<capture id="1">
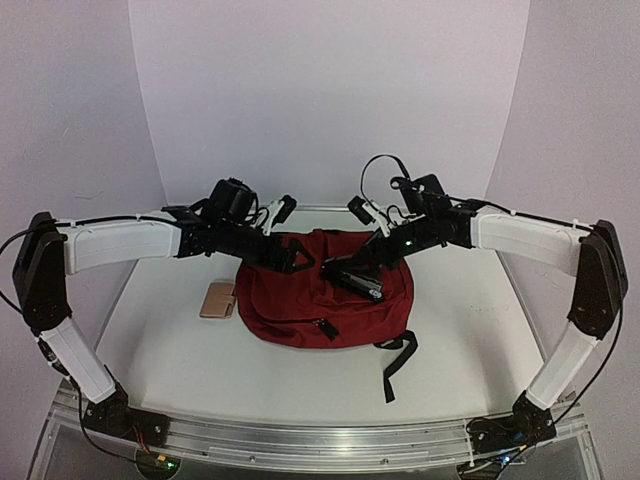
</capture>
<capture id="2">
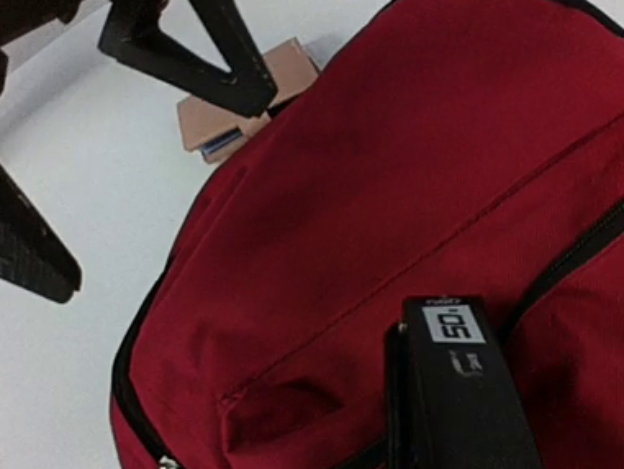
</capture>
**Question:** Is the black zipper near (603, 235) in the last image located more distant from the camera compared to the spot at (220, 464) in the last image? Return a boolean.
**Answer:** false

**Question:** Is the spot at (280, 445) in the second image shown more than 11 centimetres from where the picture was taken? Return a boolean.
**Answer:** true

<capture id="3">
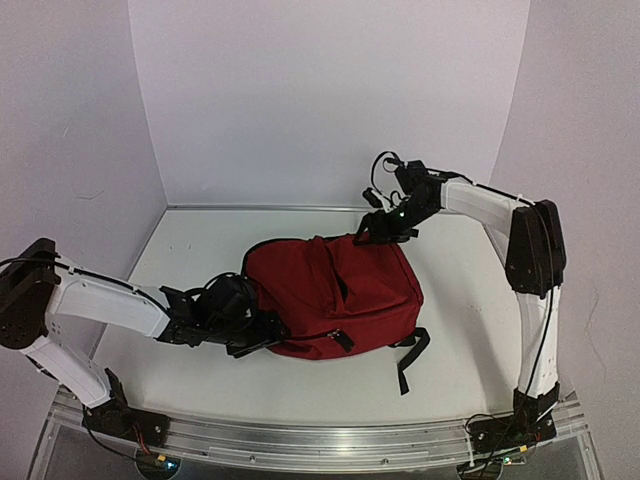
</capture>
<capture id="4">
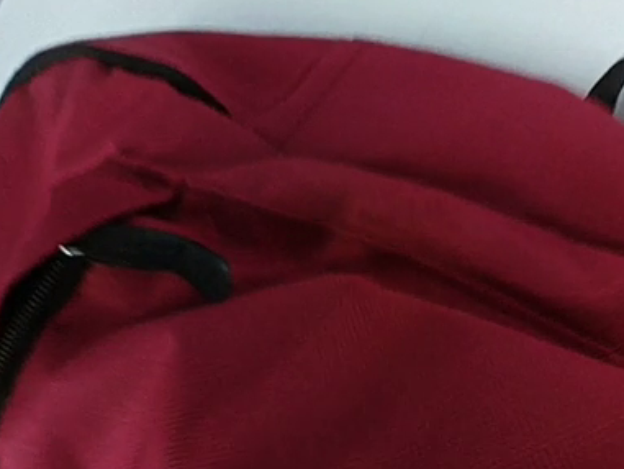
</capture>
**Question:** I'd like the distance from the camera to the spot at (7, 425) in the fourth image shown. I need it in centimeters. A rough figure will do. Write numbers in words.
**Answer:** twelve centimetres

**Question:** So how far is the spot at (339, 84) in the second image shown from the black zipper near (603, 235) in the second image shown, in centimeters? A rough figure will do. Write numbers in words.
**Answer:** fifteen centimetres

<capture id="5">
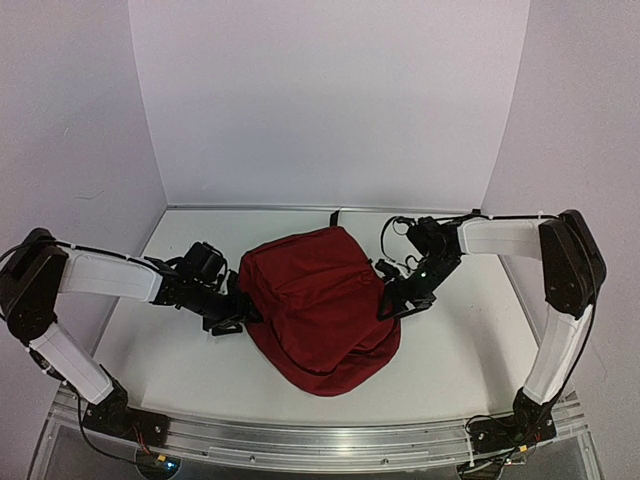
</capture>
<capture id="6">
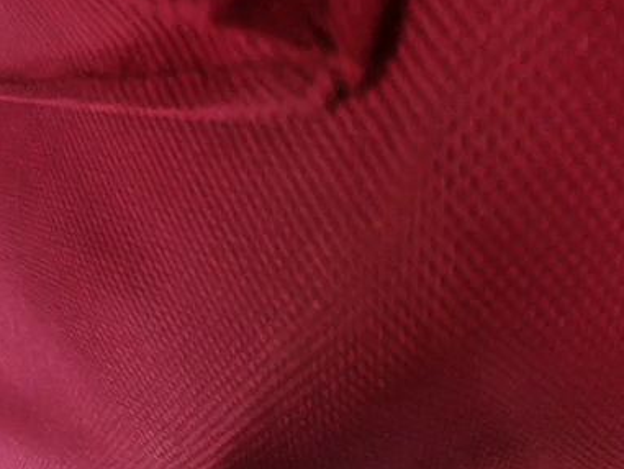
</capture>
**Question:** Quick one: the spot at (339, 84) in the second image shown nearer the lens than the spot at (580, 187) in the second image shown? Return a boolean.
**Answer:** false

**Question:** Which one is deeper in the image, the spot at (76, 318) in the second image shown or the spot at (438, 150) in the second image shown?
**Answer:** the spot at (76, 318) in the second image shown

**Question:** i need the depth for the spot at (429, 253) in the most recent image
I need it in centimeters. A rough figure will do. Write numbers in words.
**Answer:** six centimetres

